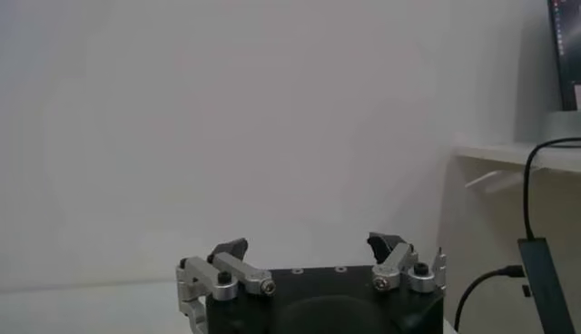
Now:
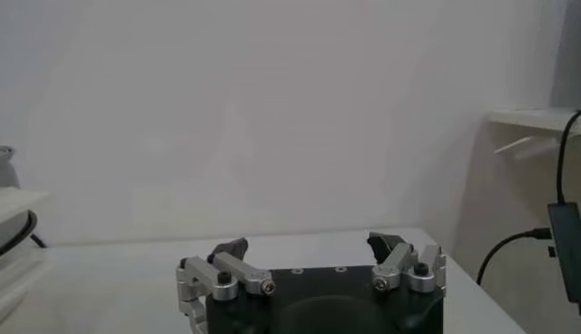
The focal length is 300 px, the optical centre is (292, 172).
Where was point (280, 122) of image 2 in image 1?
[247, 154]
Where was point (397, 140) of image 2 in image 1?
[367, 173]
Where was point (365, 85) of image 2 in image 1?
[333, 118]
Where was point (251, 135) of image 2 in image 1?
[216, 167]
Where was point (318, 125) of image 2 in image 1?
[286, 158]
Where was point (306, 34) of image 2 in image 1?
[274, 68]
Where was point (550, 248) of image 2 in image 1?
[524, 287]
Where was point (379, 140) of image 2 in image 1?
[349, 173]
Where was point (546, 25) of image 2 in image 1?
[502, 67]
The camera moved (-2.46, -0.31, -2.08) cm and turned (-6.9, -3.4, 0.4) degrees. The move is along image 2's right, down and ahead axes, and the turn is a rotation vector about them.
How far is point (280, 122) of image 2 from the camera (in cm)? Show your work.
Match in image 1: (247, 154)
Lens distortion: small
Corrected for the turn = (247, 154) rotated by (6.9, 3.4, -0.4) degrees = (264, 118)
Parallax in x = 264 − 280 = -16 px
Pixels from centre = 264 − 292 = -28 px
Depth = (focal length × move right − pixels from centre × move ahead) / parallax = (300 × (-2.46) − (-28) × (-2.08)) / (-16) = (-738 − 58.24) / (-16) = -796.24 / (-16) = 49.8 cm
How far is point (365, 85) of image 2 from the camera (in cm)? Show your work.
Match in image 1: (333, 118)
Lens distortion: small
Corrected for the turn = (333, 118) rotated by (6.9, 3.4, -0.4) degrees = (352, 79)
Parallax in x = 352 − 365 = -13 px
Pixels from centre = 352 − 292 = 60 px
Depth = (focal length × move right − pixels from centre × move ahead) / parallax = (300 × (-2.46) − 60 × (-2.08)) / (-13) = (-738 − (-124.8)) / (-13) = -613.2 / (-13) = 47.2 cm
